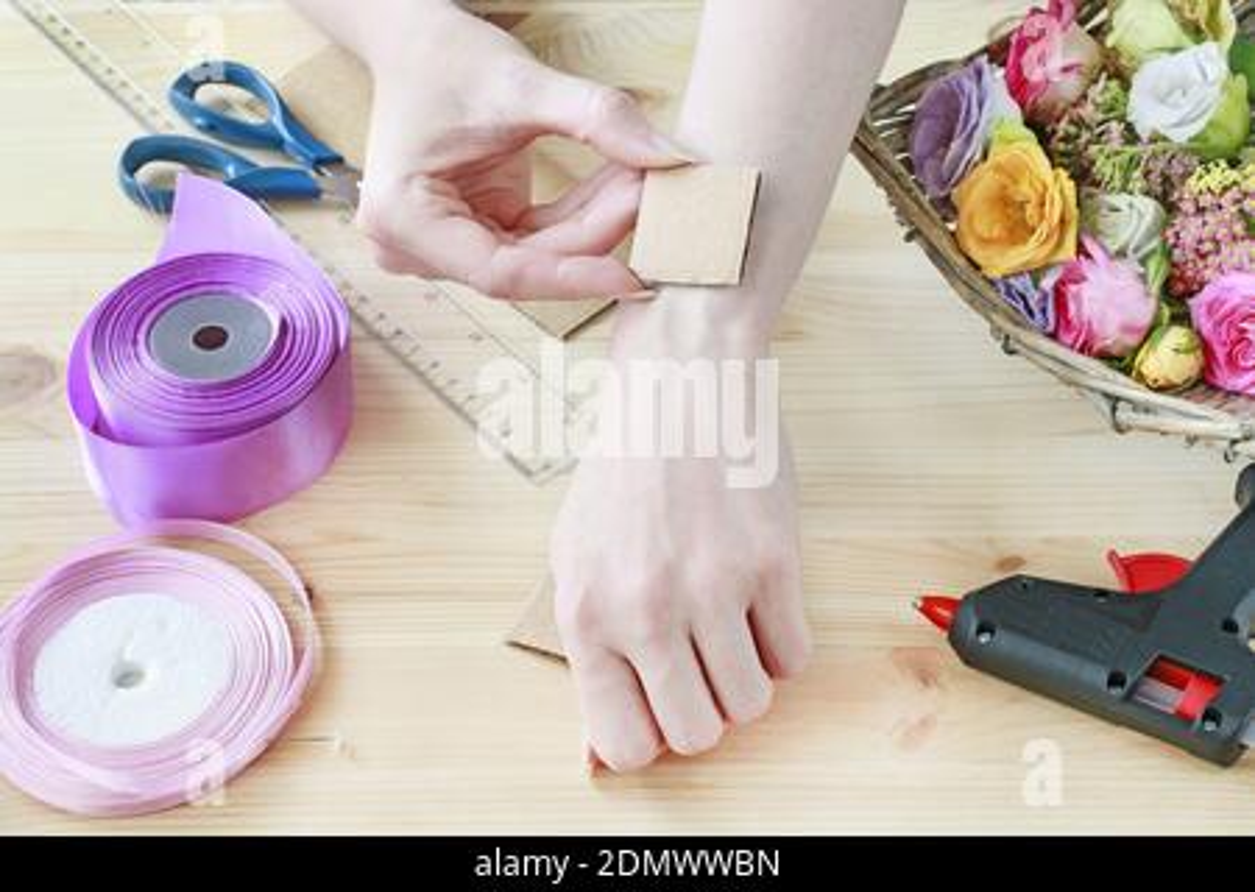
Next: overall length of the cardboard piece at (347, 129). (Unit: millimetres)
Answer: About 138 mm
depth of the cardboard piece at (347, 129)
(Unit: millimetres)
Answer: About 1026 mm
